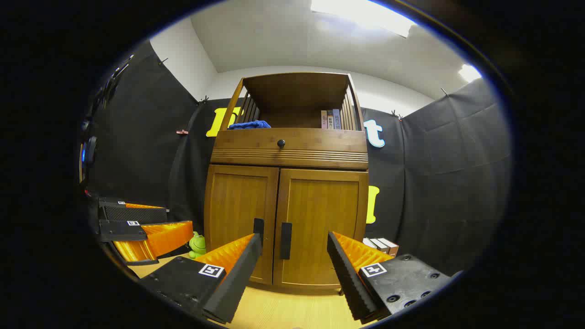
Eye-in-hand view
The camera sees the spot at (249, 132) at a depth of 20 inches.
Between the spot at (321, 228) and the spot at (235, 196), the distance is 12 inches.
From the viewpoint of this photo, the spot at (389, 169) is 40 inches away.
The camera sees the spot at (235, 196) at a depth of 18 inches.
The z-distance from the camera to the spot at (395, 124) is 44 inches.
The actual distance between the spot at (389, 169) and the spot at (249, 132) is close to 43 inches.
The real-world distance between the spot at (395, 124) and the spot at (185, 93) is approximately 79 inches.
The image puts the spot at (303, 157) at a depth of 18 inches.
